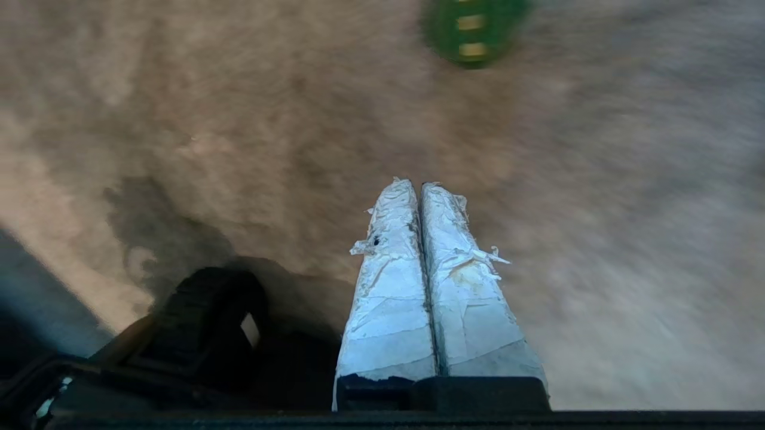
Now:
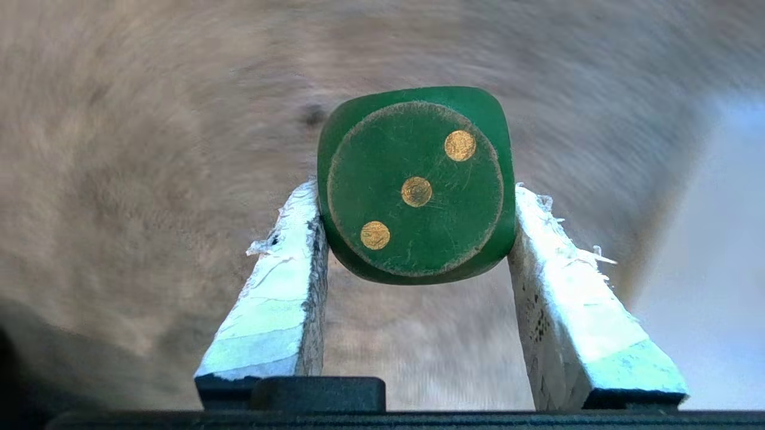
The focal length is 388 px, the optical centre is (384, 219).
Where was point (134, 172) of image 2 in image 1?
[331, 139]
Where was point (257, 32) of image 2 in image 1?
out of view
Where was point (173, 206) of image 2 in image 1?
[362, 159]
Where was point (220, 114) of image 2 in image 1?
[387, 74]
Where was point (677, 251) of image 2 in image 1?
out of view
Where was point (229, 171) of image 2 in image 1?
[402, 119]
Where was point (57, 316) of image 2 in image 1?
[293, 264]
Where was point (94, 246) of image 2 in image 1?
[310, 205]
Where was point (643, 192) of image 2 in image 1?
out of view
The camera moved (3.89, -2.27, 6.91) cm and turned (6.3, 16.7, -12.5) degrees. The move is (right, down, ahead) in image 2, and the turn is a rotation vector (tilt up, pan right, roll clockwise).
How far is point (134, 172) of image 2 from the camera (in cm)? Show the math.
Same point in image 1: (331, 139)
Lens distortion: small
With the camera's turn undone = (331, 139) rotated by (-6.3, -16.7, 12.5) degrees = (226, 155)
Disparity in x = 226 - 134 = 92 px
Pixels from centre = 226 - 384 = -158 px
Depth = (focal length * move right - pixels from centre * move ahead) / disparity = (388 * 3.89 - (-158) * 6.91) / 92 = (1509.32 - (-1091.78)) / 92 = 2601.1 / 92 = 28.3 cm
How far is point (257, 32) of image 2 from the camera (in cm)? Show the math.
Same point in image 1: out of view, so can't triangulate
Estimated depth ~ 22.4 cm
